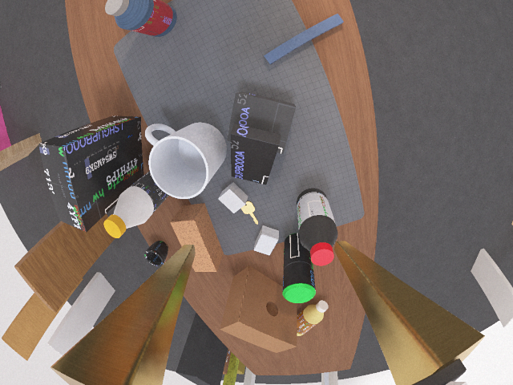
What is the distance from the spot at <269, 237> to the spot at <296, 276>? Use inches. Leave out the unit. 4
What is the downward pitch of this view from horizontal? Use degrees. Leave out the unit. 61
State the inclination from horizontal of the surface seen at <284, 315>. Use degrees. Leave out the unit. 90
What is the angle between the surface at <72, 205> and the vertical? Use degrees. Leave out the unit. 89
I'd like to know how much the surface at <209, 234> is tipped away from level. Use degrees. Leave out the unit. 90
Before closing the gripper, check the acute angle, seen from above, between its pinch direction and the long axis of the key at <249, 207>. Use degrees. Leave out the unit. 62
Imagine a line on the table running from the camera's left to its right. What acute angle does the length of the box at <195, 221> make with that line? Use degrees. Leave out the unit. 78
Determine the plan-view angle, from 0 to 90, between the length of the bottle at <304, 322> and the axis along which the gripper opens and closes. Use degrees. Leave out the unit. 70
